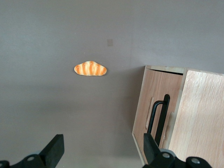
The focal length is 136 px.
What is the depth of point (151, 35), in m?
0.594
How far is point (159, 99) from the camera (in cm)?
42.3
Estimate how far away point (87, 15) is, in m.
0.568
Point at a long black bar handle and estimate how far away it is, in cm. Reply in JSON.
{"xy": [160, 117], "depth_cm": 38.7}
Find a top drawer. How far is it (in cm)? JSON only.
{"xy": [154, 94], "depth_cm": 46.7}
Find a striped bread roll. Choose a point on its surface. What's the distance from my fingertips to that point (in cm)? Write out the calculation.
Where the fingertips would meet: at (103, 129), depth ≈ 16.3 cm
Striped bread roll: at (90, 68), depth ≈ 56.6 cm
Forward = object depth − fingertip depth = 56.6 − 16.3 = 40.3 cm
Right of the fingertips ≈ -8.1 cm
Down from the fingertips ≈ -12.6 cm
Total distance = √(forward² + right² + down²) = √(40.3² + (-8.1)² + (-12.6)²) = 43.0 cm
